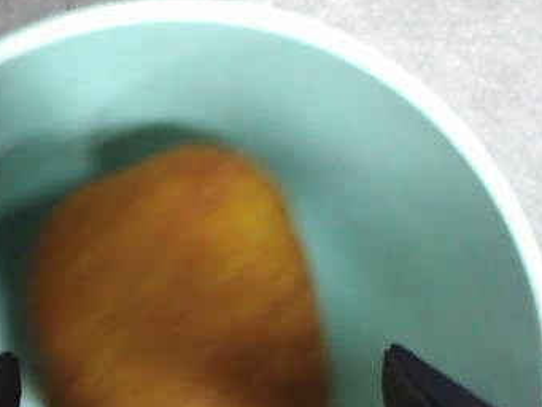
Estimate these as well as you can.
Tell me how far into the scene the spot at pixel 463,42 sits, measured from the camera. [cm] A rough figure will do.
Looks like 18 cm.
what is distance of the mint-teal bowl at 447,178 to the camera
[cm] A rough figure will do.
Around 13 cm.
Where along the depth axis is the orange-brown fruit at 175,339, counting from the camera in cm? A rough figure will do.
12 cm, roughly.
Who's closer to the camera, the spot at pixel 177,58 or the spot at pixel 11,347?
The spot at pixel 177,58 is closer.
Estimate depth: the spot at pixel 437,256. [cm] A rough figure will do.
Its depth is about 14 cm.
